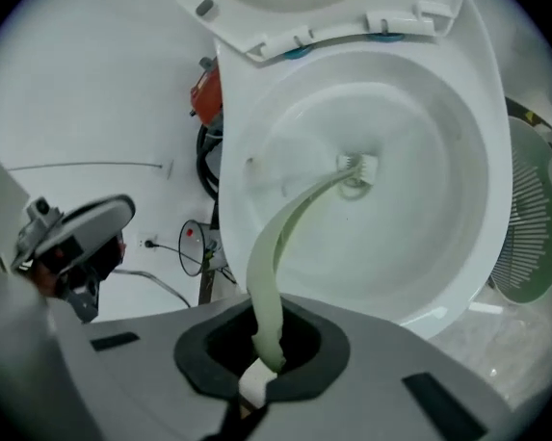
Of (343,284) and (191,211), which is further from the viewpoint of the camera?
(191,211)

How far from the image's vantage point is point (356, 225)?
0.250m

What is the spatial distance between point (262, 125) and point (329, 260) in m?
0.261

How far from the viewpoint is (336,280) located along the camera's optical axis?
20.1 centimetres

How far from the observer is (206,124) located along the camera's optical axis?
1.410 feet

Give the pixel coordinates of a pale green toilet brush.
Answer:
(279, 251)

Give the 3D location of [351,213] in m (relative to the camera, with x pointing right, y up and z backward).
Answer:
(0.149, 0.015, -0.272)

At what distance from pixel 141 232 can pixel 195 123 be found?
0.555 meters

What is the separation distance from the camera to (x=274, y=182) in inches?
10.82

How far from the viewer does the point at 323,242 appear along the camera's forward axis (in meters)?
0.252

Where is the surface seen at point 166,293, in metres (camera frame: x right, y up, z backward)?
(-0.568, -0.378, -0.594)

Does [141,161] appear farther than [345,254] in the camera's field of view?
Yes

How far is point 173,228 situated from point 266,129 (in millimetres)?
618

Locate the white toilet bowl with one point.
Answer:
[462, 174]

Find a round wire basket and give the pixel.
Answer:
[531, 233]

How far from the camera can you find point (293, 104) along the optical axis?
0.235 metres

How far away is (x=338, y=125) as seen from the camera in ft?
0.844

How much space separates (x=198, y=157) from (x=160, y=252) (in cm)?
47.7

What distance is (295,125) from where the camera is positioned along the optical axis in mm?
258

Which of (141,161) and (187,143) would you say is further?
(187,143)
